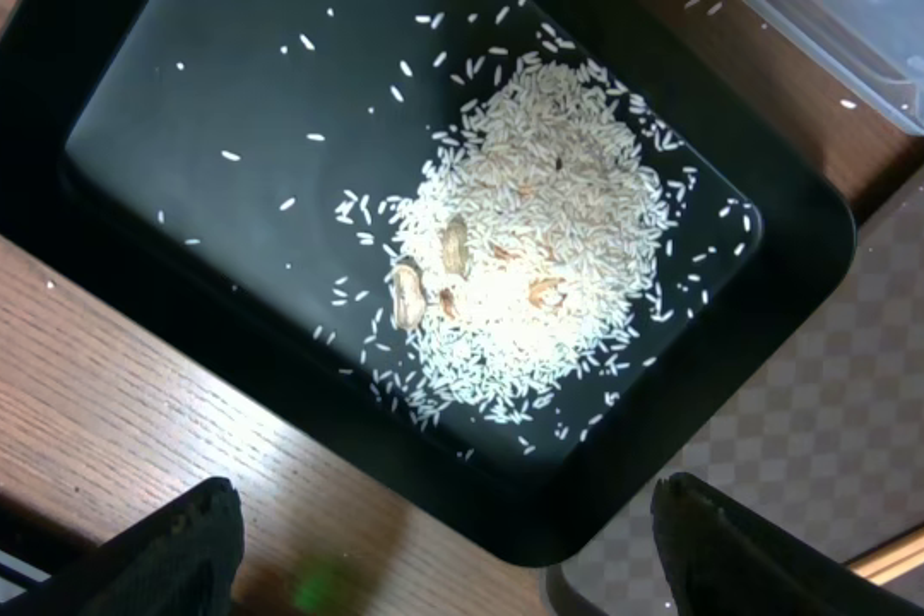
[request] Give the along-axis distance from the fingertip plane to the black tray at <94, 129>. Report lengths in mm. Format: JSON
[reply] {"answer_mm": 151}
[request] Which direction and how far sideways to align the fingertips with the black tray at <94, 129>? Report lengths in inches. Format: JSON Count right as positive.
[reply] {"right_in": -5.3}
